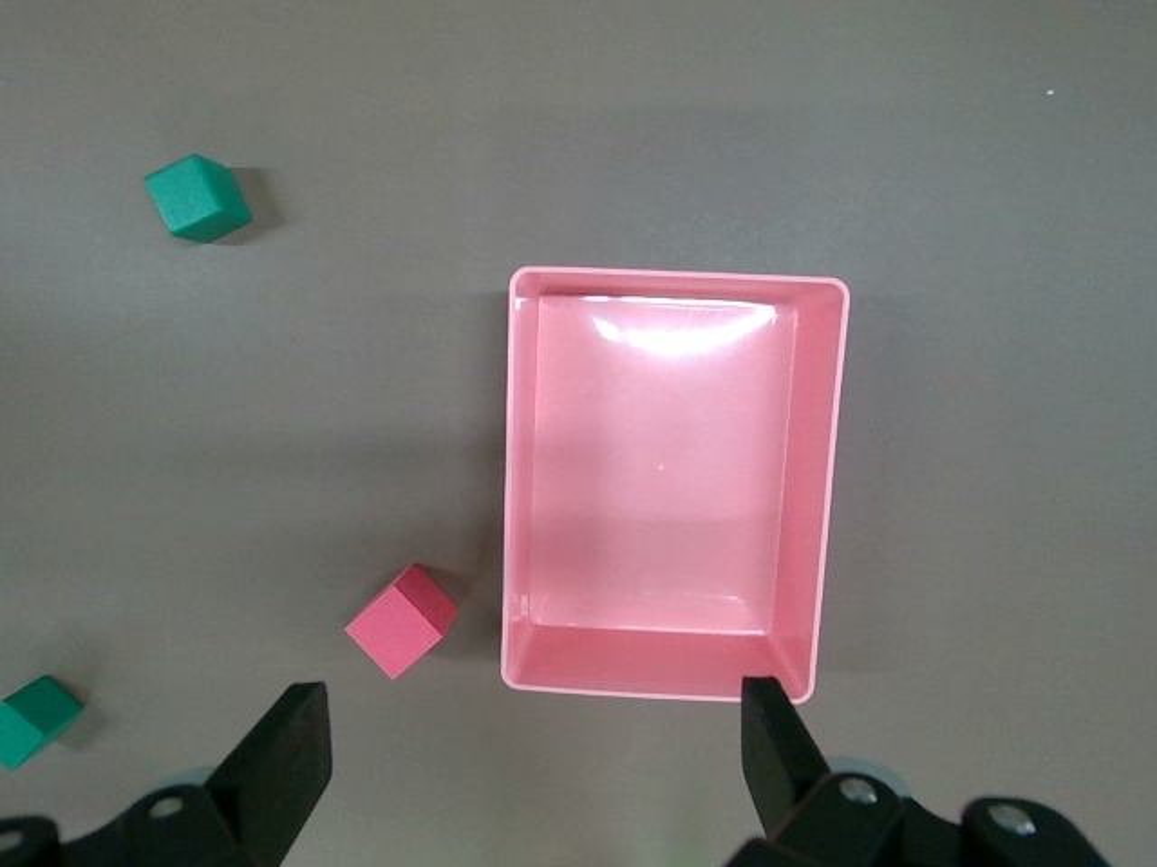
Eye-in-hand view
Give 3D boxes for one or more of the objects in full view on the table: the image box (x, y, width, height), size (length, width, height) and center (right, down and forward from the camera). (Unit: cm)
- green cube: [145, 154, 106, 90]; [5.8, 5.5, 5.3]; [-30.4, -19.0, 57.4] cm
- pink cube: [345, 564, 112, 115]; [6.7, 6.2, 6.2]; [-14.8, 15.8, 61.1] cm

